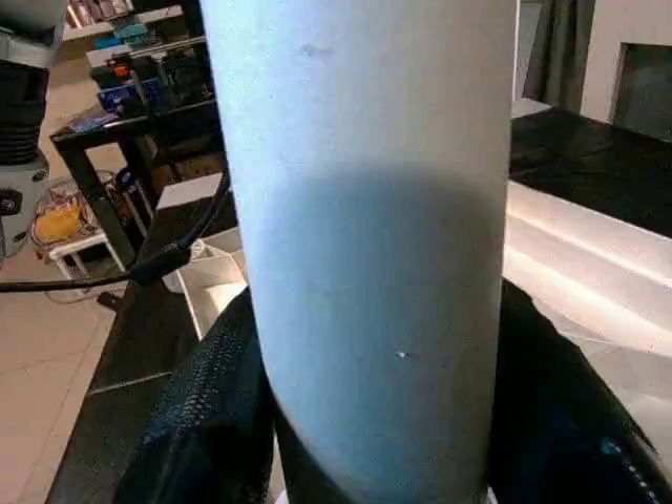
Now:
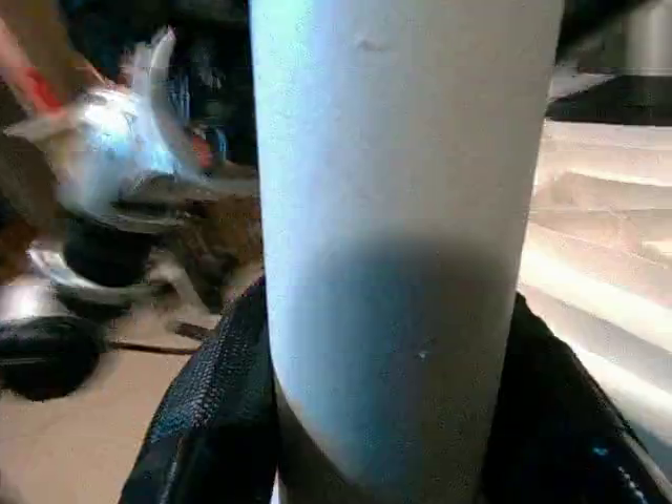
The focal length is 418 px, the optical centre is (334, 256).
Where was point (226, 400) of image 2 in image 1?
on the gripper
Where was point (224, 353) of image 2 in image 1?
on the gripper
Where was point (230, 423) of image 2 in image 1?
on the gripper
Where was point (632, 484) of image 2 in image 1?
on the gripper
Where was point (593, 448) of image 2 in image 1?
on the gripper
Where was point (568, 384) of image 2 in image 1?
on the gripper
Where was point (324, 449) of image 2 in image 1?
moved
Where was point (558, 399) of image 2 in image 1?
on the gripper
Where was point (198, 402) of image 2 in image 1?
on the gripper
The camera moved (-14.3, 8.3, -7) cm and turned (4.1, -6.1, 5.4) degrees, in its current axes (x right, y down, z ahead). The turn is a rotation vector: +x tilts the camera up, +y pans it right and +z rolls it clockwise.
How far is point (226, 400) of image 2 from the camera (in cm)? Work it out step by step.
Same point in image 1: it moves with the camera, so can't triangulate
Depth by eye ~ 6.2 cm
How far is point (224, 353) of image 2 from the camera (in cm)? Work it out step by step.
Same point in image 1: it moves with the camera, so can't triangulate
Depth by eye ~ 6.9 cm
